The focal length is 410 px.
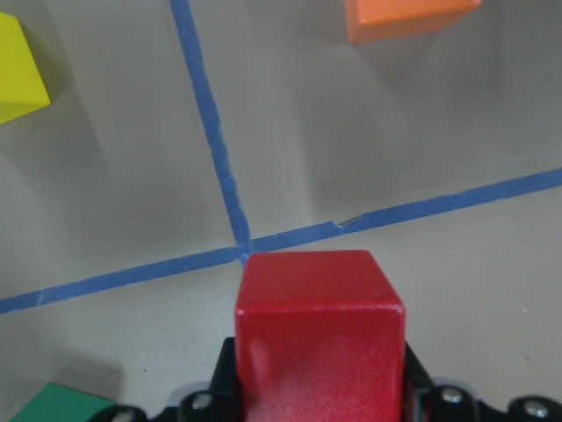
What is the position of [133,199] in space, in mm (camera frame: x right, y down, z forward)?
(-90, -5, 240)

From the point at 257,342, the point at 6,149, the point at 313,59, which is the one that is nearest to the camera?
the point at 257,342

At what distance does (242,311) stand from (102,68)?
0.175 m

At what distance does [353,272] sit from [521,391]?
0.196m

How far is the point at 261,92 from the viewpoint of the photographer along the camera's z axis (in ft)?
0.728

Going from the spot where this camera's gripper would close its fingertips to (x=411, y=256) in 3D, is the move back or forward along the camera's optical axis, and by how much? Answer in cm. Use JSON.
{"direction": "forward", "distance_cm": 7.8}

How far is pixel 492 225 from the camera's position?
23.1 centimetres

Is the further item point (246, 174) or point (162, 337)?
point (162, 337)

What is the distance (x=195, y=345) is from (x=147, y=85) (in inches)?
6.32

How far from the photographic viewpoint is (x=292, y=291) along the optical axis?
4.92 inches

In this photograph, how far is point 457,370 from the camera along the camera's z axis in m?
0.253

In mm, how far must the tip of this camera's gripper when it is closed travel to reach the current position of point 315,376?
40

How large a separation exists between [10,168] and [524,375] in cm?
33.8

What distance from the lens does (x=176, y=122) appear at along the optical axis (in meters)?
0.228

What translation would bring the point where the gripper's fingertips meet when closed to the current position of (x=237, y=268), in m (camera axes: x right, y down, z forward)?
(-0.040, -0.023, 0.087)

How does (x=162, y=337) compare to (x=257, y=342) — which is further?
(x=162, y=337)

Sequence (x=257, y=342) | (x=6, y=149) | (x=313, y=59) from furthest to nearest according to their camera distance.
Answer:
(x=6, y=149)
(x=313, y=59)
(x=257, y=342)

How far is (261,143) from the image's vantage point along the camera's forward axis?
22.8 cm

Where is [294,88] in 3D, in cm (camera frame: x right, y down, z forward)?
(0.4, -6.5, 22.0)

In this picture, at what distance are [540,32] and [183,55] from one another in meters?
0.186

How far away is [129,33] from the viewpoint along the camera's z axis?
218 millimetres

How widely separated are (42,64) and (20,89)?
28 mm

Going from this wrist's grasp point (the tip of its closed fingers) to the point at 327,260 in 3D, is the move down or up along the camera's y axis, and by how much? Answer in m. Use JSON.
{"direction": "up", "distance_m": 0.041}

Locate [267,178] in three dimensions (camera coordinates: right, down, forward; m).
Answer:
(-0.011, -0.017, 0.233)

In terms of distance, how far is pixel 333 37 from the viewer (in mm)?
213

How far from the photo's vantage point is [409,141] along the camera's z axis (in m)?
0.223

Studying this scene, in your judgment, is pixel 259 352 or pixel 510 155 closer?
pixel 259 352
